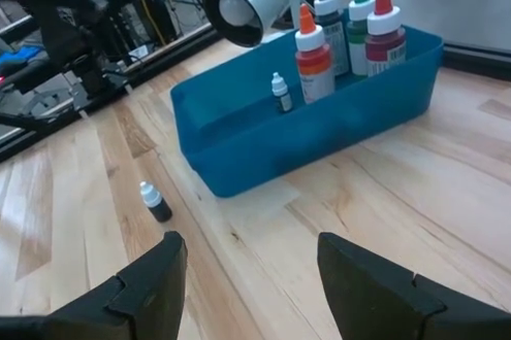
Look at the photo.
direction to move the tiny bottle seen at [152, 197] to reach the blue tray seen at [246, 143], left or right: right
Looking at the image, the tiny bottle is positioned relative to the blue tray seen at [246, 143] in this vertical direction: down.
